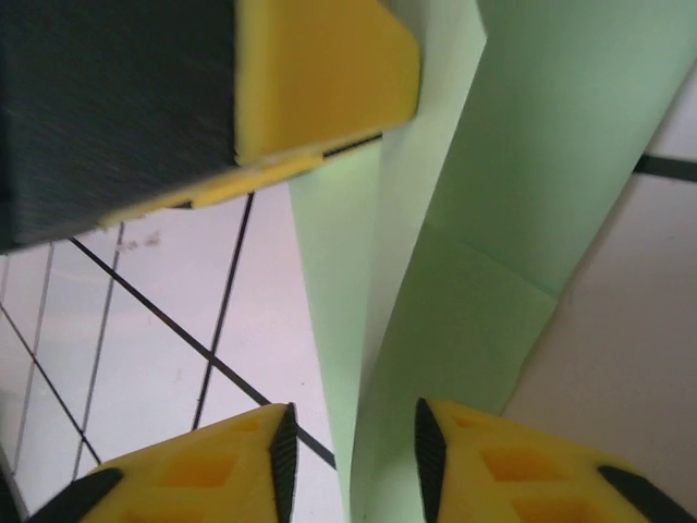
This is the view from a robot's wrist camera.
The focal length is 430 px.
### How far above or below the gripper's pointing line does the green paper sheet @ (577, 82) sit in the in-hand camera? (in mm)
up: 67 millimetres

### Tell me whether the green paper sheet @ (577, 82) sits left of the fingers. Return a boolean.
false

### distance from camera to the green paper sheet @ (577, 82)? (in mm)
92 millimetres

